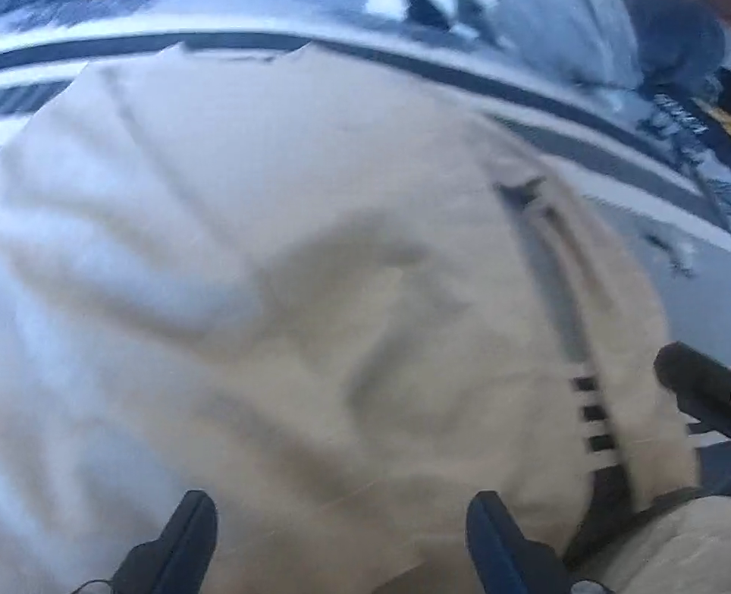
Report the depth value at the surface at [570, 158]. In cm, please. Roughly 59.8 cm.
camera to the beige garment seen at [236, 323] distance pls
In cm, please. I'd estimate 25.3 cm.
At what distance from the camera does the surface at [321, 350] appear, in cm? Looks like 25.8 cm.
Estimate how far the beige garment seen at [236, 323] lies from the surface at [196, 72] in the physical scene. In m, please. I get 0.386 m.
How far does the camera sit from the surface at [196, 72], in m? I'd say 0.483 m.
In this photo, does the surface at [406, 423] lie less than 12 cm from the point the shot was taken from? No.
